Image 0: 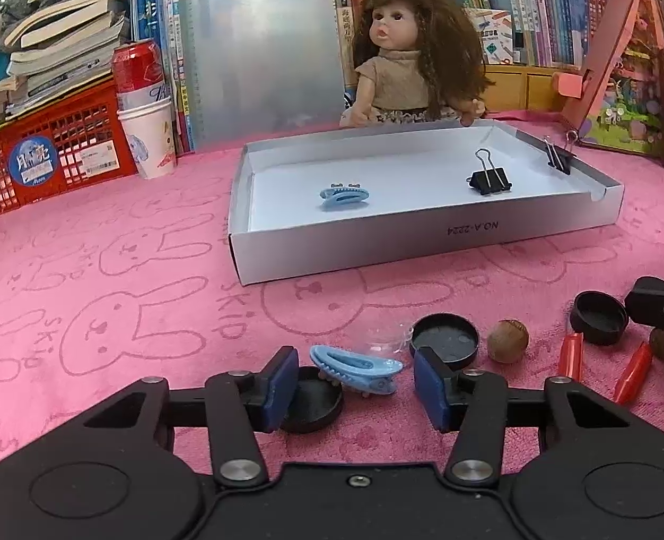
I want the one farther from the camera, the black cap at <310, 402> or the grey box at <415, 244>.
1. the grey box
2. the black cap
1. the grey box
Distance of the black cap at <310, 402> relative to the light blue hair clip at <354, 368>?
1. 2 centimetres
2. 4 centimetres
1. 2 centimetres
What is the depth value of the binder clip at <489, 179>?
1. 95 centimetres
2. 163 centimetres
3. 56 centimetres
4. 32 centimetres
4. 32 centimetres
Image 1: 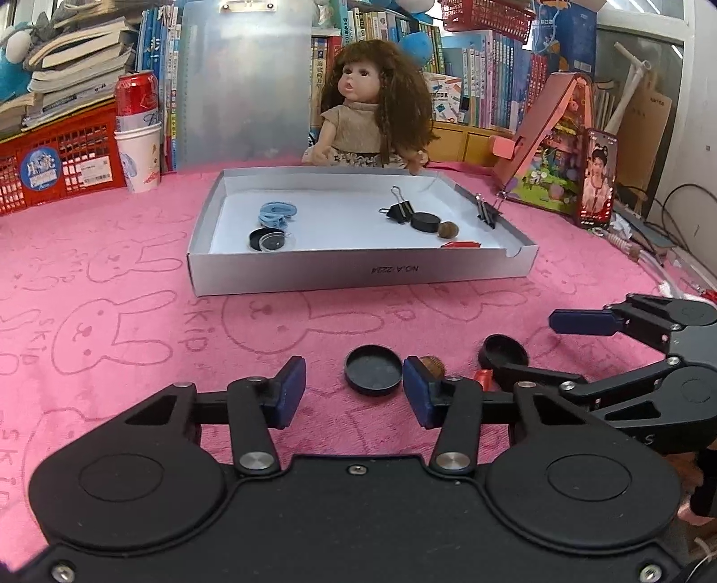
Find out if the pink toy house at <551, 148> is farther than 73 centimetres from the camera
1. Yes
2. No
2. No
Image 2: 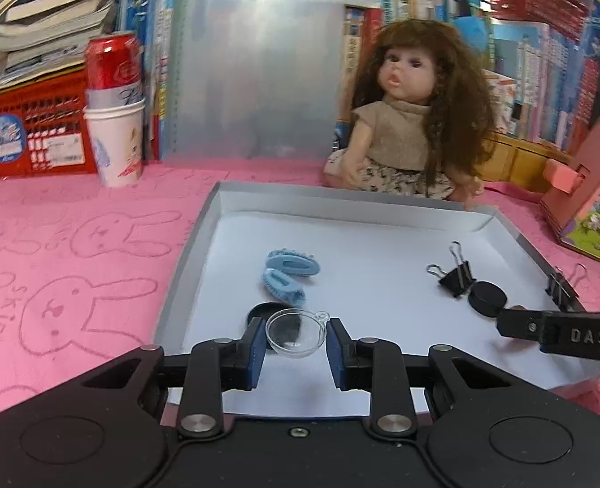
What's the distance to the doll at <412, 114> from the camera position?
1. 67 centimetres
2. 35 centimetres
2. 35 centimetres
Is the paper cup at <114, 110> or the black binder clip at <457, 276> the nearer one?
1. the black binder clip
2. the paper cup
1. the black binder clip
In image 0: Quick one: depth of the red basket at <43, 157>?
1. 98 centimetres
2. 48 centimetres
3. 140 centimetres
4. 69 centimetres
2. 48 centimetres
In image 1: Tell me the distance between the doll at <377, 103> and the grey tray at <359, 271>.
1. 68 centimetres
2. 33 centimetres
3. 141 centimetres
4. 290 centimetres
2. 33 centimetres
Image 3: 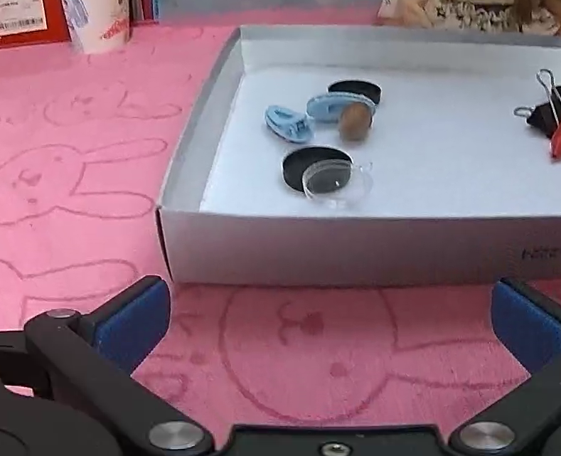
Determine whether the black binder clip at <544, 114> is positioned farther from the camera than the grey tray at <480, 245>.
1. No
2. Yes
2. Yes
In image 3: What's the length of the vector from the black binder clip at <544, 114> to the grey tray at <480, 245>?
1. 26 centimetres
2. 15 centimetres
2. 15 centimetres
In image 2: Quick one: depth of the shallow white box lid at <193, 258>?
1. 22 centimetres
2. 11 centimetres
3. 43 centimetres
1. 22 centimetres
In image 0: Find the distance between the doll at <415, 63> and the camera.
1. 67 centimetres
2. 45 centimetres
2. 45 centimetres
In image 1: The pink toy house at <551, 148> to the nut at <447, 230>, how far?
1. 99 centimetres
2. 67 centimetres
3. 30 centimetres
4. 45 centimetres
3. 30 centimetres
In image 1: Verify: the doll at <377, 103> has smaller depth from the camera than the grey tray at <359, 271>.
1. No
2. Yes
1. No
